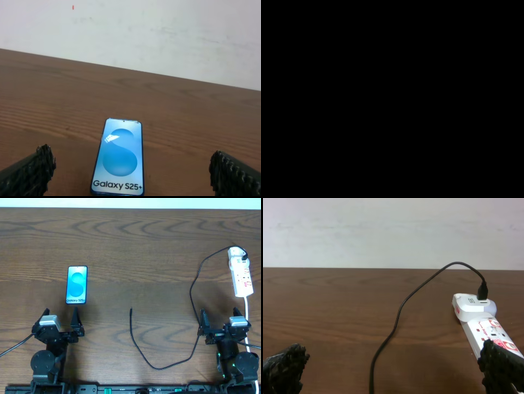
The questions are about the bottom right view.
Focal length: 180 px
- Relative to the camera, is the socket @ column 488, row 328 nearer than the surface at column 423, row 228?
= Yep.
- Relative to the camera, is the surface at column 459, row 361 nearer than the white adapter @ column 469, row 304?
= Yep.
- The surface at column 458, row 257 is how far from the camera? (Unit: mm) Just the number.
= 596
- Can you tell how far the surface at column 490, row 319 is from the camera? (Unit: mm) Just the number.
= 331
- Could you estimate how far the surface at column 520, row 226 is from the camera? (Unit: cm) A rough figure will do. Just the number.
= 54
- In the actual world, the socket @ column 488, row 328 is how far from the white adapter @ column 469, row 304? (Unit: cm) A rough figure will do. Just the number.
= 5
